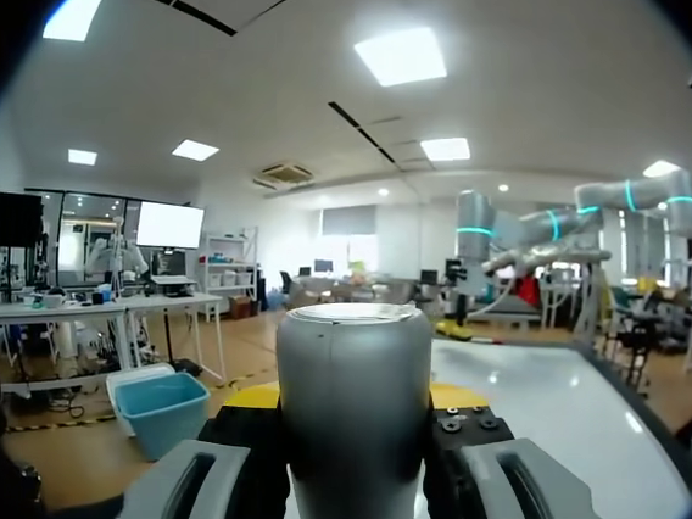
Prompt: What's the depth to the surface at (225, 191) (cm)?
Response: 458.8 cm

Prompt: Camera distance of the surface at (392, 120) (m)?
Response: 2.581 m

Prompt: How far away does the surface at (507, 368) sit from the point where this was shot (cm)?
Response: 50.1 cm

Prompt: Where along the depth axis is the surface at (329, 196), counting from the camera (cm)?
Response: 524.6 cm

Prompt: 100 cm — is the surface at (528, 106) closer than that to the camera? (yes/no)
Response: no

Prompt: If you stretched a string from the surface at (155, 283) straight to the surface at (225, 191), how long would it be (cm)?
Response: 348.1 cm

